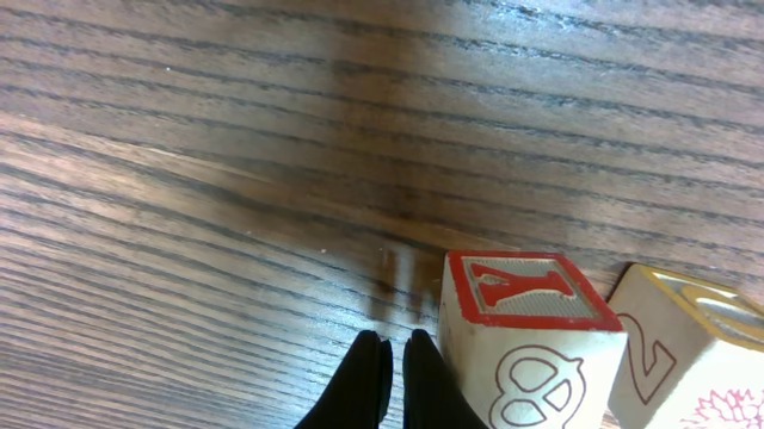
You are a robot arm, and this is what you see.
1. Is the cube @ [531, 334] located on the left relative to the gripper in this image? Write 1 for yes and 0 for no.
0
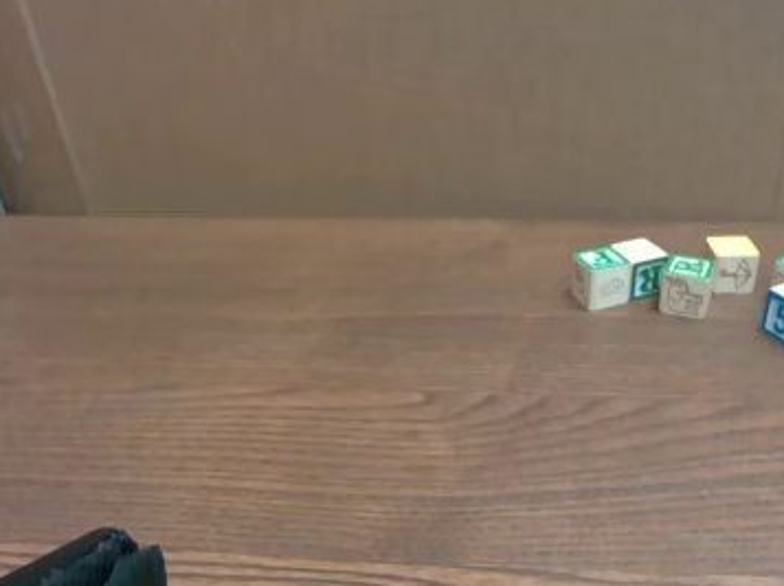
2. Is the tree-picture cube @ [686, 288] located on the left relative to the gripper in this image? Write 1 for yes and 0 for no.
0
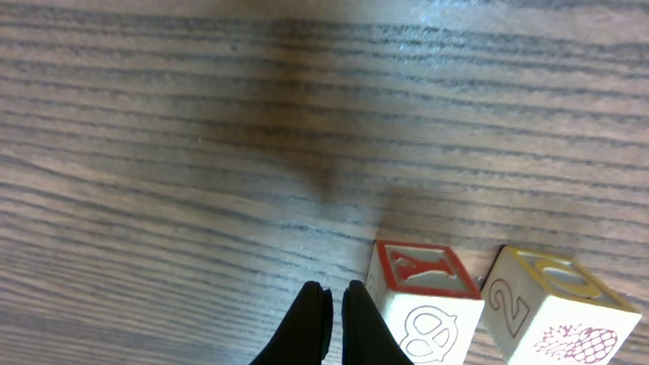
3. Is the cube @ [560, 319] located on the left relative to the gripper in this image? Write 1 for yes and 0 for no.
0
